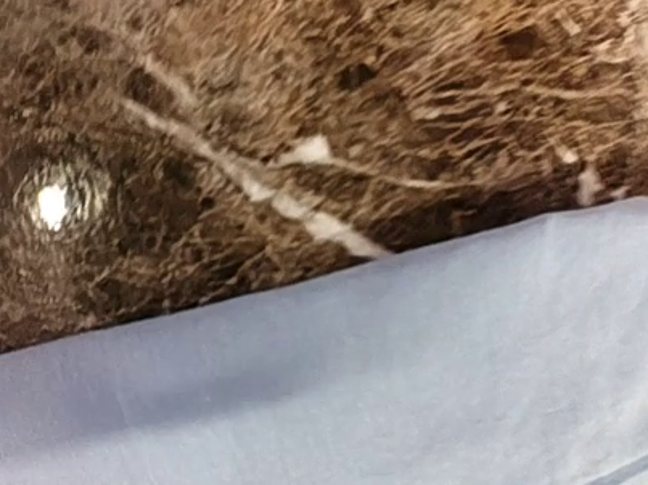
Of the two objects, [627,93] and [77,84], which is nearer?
[77,84]

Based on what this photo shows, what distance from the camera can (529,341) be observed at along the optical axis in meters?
0.14

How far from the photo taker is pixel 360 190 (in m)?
0.13

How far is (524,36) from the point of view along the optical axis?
0.14 m

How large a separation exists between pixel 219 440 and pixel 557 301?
0.09 m

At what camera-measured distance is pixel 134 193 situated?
12.6cm

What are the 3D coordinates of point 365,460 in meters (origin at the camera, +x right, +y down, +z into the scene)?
(0.010, 0.055, 0.132)

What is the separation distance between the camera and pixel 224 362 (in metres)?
0.13

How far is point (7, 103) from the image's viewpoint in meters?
0.12

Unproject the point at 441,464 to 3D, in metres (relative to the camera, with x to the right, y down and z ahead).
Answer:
(0.030, 0.058, 0.134)

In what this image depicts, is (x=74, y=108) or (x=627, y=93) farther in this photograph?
(x=627, y=93)

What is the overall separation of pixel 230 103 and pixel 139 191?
0.098 feet

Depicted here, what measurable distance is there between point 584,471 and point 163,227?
13.4cm

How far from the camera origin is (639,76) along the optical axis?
0.14 m

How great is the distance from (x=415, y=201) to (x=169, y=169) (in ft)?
0.20

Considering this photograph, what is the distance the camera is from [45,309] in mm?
126

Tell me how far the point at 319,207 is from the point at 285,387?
0.04 m

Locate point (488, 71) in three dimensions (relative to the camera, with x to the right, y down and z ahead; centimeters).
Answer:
(4.2, -4.5, 13.5)

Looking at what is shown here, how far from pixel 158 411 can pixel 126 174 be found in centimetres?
5.7

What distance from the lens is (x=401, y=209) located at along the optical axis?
136 millimetres
